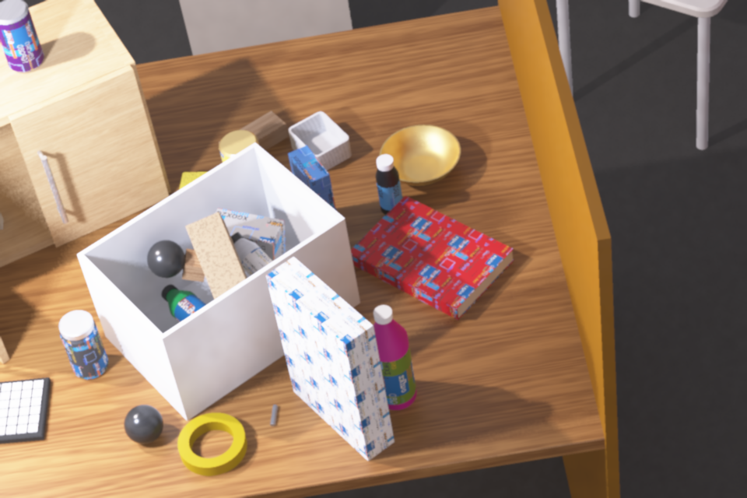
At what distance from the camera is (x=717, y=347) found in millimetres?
4260

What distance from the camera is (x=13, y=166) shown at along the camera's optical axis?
144.00 inches

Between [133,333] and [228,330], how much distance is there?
16.7cm

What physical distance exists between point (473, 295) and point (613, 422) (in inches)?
15.53

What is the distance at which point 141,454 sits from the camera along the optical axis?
10.380 feet

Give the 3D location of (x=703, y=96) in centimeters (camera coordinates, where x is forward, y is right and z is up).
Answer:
(455.5, 80.2, 37.0)

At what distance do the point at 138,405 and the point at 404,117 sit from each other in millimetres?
845

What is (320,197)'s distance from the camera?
334.4 cm

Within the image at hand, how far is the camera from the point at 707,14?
4.36 meters

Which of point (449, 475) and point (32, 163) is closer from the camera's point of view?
point (32, 163)

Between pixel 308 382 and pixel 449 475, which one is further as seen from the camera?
pixel 449 475

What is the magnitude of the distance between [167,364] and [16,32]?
66.3cm

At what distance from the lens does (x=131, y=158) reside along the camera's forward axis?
3460 millimetres

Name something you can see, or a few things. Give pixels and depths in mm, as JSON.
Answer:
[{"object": "ball", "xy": [166, 258], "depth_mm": 3237}, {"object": "can", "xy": [19, 36], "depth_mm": 3291}]

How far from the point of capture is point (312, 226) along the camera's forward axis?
129.94 inches

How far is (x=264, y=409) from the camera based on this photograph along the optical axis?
10.493 feet

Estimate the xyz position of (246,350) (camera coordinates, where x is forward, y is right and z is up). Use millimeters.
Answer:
(3200, -217, -174)

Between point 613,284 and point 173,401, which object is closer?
point 173,401
